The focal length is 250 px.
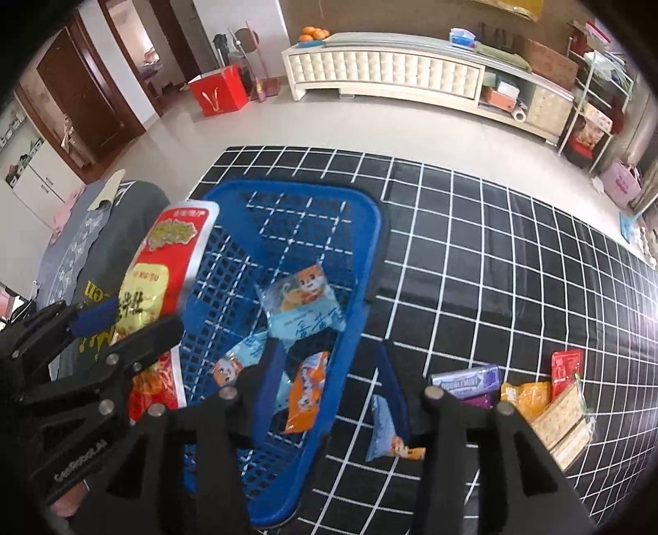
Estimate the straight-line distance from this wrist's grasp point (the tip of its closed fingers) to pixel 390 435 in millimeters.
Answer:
139

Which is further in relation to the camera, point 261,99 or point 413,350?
point 261,99

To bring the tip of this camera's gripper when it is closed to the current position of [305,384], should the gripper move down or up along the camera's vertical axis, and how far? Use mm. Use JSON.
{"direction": "down", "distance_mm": 51}

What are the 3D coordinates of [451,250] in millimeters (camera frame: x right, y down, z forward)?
(154, -37, 292)

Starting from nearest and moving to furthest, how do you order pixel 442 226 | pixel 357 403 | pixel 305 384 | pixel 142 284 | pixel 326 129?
pixel 142 284, pixel 305 384, pixel 357 403, pixel 442 226, pixel 326 129

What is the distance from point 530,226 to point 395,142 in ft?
3.058

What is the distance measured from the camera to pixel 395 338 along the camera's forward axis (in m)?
0.260

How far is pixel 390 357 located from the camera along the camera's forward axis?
100 mm

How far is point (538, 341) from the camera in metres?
0.224

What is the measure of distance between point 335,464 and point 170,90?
4.548 m

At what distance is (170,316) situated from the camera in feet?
0.361

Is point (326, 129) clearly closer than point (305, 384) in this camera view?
No

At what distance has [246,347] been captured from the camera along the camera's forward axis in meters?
0.239

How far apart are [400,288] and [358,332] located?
0.155 m

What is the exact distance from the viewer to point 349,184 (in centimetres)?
19.0

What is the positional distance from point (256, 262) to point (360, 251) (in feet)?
0.489

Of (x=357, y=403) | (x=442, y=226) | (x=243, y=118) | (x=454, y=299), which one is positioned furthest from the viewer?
(x=243, y=118)

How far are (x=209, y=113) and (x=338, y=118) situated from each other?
106.4cm

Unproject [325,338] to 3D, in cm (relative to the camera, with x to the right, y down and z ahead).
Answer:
(-0.4, 6.3, 26.9)

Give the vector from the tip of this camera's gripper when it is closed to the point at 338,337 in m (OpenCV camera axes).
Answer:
(0.007, 0.023, 0.124)

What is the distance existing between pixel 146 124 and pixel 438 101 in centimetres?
275.8

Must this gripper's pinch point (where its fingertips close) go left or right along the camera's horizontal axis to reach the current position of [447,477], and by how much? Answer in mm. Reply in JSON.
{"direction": "right", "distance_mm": 27}

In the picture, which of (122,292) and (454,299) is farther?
(454,299)

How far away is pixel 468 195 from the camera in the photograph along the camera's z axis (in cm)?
32.4

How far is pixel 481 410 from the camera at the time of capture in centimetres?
6.7

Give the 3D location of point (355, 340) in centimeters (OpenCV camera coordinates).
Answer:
(1.5, 3.5, 14.1)

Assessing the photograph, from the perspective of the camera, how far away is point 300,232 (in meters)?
0.332
